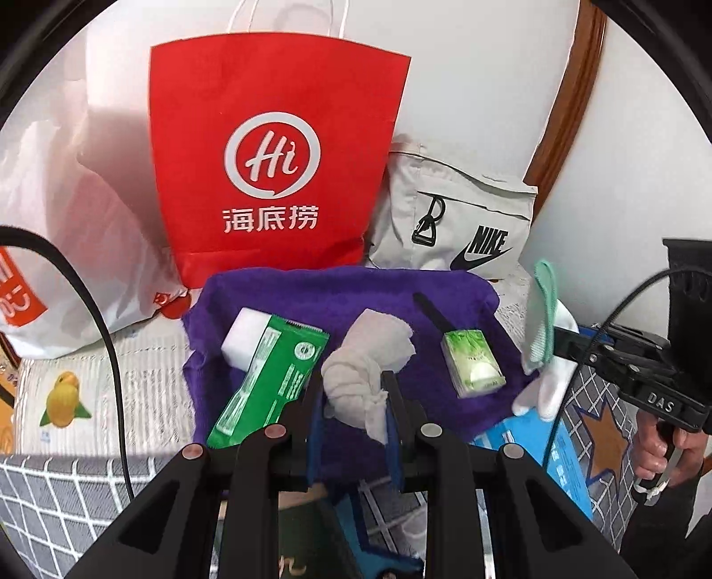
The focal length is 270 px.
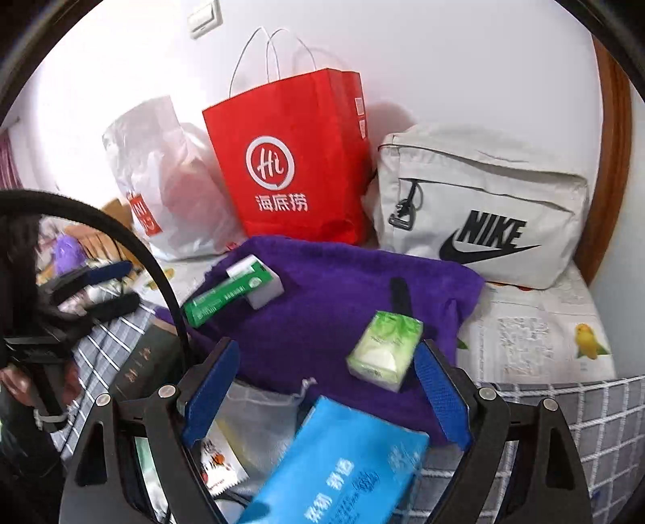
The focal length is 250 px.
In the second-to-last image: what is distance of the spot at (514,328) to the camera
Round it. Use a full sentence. In camera coordinates, the spot at (514,328) has a depth of 37 cm.
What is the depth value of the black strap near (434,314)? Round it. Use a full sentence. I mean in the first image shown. The camera is separated from the black strap near (434,314) by 34 cm.
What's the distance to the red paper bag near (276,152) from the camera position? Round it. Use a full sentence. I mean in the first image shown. Measured from the camera, the red paper bag near (276,152) is 20 cm away.
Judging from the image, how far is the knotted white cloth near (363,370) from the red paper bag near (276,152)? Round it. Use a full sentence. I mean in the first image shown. In the real scene, the knotted white cloth near (363,370) and the red paper bag near (276,152) are separated by 20 cm, point to point.
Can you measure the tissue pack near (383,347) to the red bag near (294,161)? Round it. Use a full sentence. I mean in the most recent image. A string stretched from the tissue pack near (383,347) to the red bag near (294,161) would measure 26 cm.
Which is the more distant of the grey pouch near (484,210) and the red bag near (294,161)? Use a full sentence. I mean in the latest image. Checking the grey pouch near (484,210) against the red bag near (294,161), the farther from the camera turns out to be the red bag.
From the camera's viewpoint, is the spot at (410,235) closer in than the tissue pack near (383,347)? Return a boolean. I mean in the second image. false
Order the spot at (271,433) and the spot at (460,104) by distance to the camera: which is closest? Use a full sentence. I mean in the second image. Checking the spot at (271,433) against the spot at (460,104), the one with less depth is the spot at (271,433).
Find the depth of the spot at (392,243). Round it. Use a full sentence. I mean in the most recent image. The range from the camera to the spot at (392,243) is 33 cm.
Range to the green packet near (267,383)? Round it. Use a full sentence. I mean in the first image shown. Looking through the camera, the green packet near (267,383) is about 20 cm away.
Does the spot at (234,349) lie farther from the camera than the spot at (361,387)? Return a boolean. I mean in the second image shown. false
